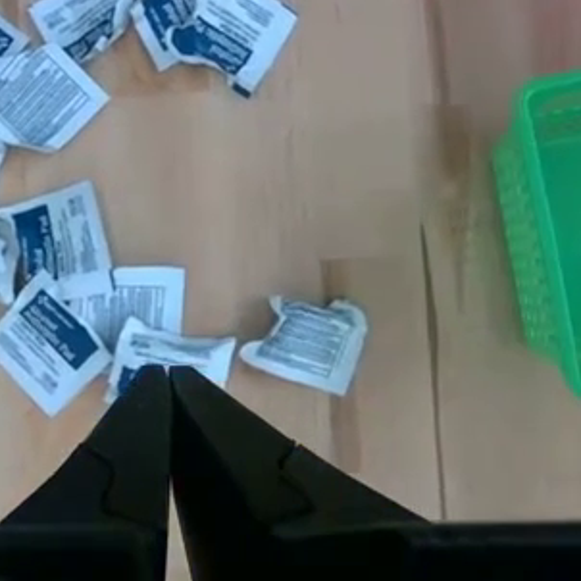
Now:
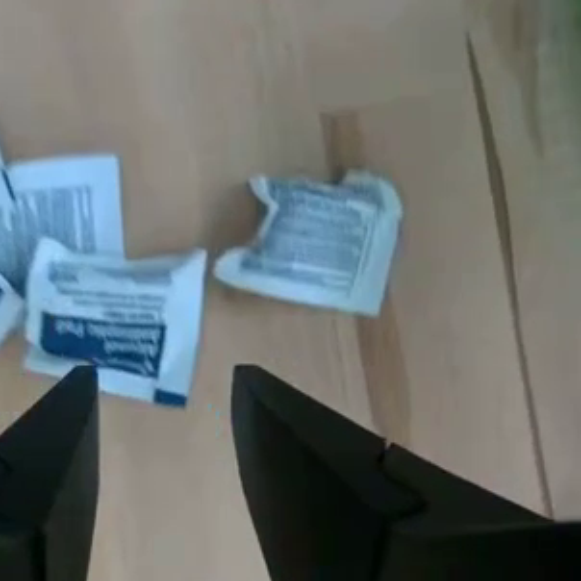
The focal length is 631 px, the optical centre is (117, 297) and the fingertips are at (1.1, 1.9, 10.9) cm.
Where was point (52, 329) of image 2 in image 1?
[127, 378]
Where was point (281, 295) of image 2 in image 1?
[282, 375]
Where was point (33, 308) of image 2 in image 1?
[117, 362]
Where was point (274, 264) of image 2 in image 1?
[278, 354]
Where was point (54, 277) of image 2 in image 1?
[134, 344]
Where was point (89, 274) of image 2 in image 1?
[157, 344]
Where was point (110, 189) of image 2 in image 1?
[177, 290]
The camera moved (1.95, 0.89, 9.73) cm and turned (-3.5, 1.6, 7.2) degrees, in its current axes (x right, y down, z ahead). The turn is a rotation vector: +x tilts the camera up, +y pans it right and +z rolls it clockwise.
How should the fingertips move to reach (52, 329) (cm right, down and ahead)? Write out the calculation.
Same point in image 1: (127, 378)
Lens distortion: small
Corrected for the turn = (127, 378) rotated by (3.5, -1.6, -7.2) degrees = (117, 338)
Parallax in x = 117 − 52 = 65 px
Pixels from centre = 117 − 117 = 0 px
Depth = (focal length × move right − pixels from centre × move ahead) / parallax = (631 × 1.95 − 0 × 9.73) / 65 = (1230.45 − 0) / 65 = 1230.45 / 65 = 18.9 cm
Right of the camera = (x − centre x) × depth / focal length = (52 − 117) × 18.9 / 631 = -1.9 cm
Down from the camera = (y − centre y) × depth / focal length = (329 − 297) × 18.9 / 631 = 1.0 cm
Offset = (right, down, depth) − fingertips = (-1.9, 1.0, 18.9) − (1.1, 1.9, 10.9) = (-3.0, -0.9, 8.0) cm
Between the fingers? no
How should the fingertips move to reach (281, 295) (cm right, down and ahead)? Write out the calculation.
Same point in image 1: (282, 375)
Lens distortion: small
Corrected for the turn = (282, 375) rotated by (3.5, -1.6, -7.2) degrees = (269, 316)
Parallax in y = 316 − 295 = 21 px
Pixels from centre = 316 − 297 = 19 px
Depth = (focal length × move down − pixels from centre × move ahead) / parallax = (631 × 0.89 − 19 × 9.73) / 21 = (561.59 − 184.87) / 21 = 376.72 / 21 = 17.9 cm
Right of the camera = (x − centre x) × depth / focal length = (281 − 117) × 17.9 / 631 = 4.7 cm
Down from the camera = (y − centre y) × depth / focal length = (295 − 297) × 17.9 / 631 = -0.1 cm
Offset = (right, down, depth) − fingertips = (4.7, -0.1, 17.9) − (1.1, 1.9, 10.9) = (3.6, -2.0, 7.0) cm
Between the fingers? no
